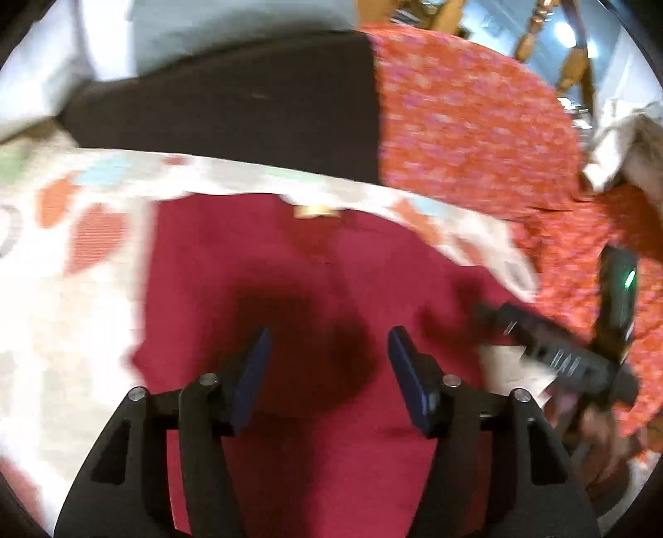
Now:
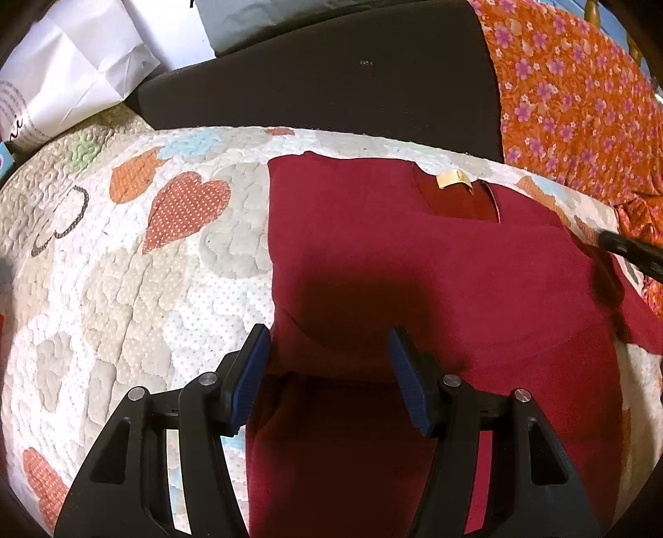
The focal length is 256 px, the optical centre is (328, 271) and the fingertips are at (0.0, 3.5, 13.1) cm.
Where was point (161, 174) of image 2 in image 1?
[78, 202]
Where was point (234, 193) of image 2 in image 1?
[134, 226]
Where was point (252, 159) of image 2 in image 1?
[151, 193]
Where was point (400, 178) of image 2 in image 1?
[268, 212]
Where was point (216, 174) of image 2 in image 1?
[122, 206]
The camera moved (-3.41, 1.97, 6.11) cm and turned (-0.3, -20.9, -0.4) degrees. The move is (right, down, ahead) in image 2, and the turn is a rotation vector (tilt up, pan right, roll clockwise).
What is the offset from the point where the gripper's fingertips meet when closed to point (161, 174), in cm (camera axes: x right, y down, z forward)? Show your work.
Same point in image 1: (78, 202)
Lens distortion: too large to triangulate
Depth: about 22.7 cm
Right of the camera: about -18.6 cm
Down from the camera: about -10.9 cm
Offset = (right, down, depth) - fingertips = (-18.6, -10.9, 22.7) - (0.0, 3.5, 13.1) = (-18.6, -14.4, 9.6) cm
If I closed now, would that point be between the fingertips? no
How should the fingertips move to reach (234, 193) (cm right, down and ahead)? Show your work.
Same point in image 1: (134, 226)
Lens distortion: too large to triangulate
Depth: about 21.4 cm
Right of the camera: about -8.5 cm
Down from the camera: about -7.1 cm
Offset = (right, down, depth) - fingertips = (-8.5, -7.1, 21.4) - (0.0, 3.5, 13.1) = (-8.5, -10.6, 8.3) cm
If I closed now, would that point be between the fingertips? no
